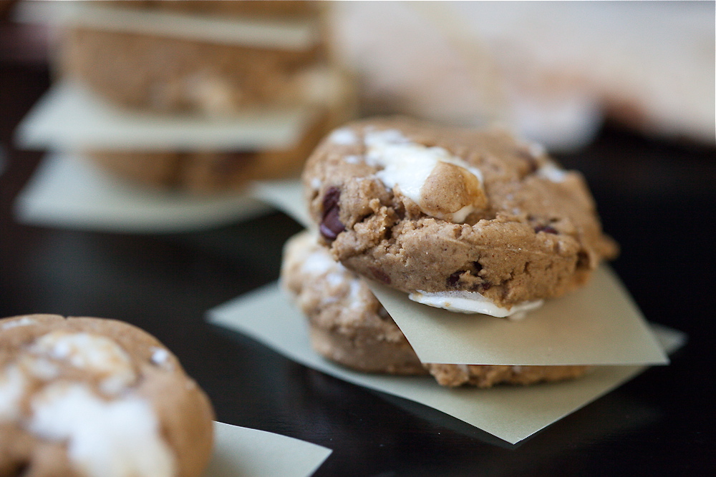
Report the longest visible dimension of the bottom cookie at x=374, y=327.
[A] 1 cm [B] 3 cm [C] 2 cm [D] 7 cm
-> [D]
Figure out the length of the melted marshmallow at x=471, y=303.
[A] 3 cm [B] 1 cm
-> [A]
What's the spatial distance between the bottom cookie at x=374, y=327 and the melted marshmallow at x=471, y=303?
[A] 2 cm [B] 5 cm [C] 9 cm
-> [A]
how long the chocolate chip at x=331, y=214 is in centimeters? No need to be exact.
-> 1 cm
